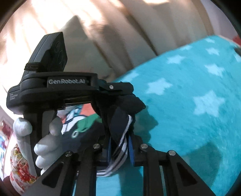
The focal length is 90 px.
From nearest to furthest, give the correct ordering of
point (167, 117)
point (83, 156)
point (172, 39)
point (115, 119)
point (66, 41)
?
point (83, 156) → point (115, 119) → point (167, 117) → point (66, 41) → point (172, 39)

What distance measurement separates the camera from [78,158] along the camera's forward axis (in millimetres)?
62

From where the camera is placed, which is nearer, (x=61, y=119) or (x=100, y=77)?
(x=100, y=77)

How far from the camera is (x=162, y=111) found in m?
0.151

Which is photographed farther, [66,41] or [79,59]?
[79,59]

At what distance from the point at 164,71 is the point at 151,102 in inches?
4.05

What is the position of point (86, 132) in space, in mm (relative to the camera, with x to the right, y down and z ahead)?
(-81, 74, 215)

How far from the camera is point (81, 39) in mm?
202

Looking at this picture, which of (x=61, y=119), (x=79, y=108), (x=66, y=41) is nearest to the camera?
(x=66, y=41)

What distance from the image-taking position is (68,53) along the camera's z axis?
0.215m

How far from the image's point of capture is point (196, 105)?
0.110 metres

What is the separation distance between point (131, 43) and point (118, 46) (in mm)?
53

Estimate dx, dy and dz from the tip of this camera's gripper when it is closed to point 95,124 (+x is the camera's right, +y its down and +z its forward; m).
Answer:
(-0.057, 0.015, 0.089)

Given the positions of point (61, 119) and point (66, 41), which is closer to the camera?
point (66, 41)

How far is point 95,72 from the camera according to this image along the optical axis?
0.298m

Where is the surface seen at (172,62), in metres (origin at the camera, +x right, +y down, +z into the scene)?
(0.152, -0.114, 0.210)

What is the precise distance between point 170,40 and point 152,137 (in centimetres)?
33.2

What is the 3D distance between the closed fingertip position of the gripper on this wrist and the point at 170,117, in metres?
0.085

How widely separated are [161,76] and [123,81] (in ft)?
0.411

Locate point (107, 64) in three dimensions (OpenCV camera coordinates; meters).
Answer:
(-0.040, -0.139, 0.310)

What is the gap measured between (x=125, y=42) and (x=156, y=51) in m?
0.116

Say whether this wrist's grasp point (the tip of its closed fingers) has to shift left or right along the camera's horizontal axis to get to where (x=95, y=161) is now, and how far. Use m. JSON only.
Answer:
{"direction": "left", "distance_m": 0.019}

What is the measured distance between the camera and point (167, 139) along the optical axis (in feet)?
0.370

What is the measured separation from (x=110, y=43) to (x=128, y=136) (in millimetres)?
299

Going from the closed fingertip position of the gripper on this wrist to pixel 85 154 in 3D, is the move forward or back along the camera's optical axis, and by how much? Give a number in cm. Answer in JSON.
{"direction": "back", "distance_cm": 6.6}

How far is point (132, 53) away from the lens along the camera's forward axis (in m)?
0.289

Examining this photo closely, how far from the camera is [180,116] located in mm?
119
